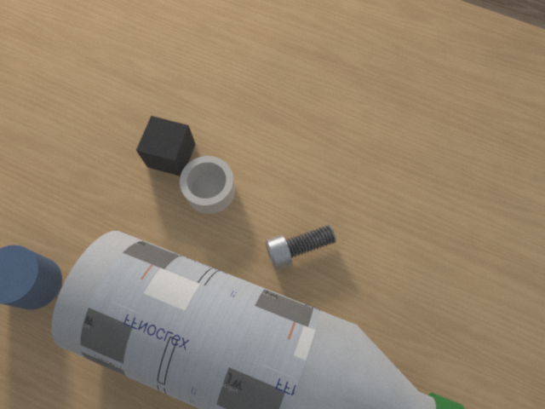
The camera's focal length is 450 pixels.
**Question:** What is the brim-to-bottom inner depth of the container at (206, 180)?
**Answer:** 1.5 centimeters

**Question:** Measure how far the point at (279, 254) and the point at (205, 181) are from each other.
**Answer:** 7.0 centimeters

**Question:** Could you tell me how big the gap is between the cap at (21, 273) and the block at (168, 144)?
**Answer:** 7.8 centimeters

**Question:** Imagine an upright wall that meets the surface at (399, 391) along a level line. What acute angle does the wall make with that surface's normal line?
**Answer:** 39°

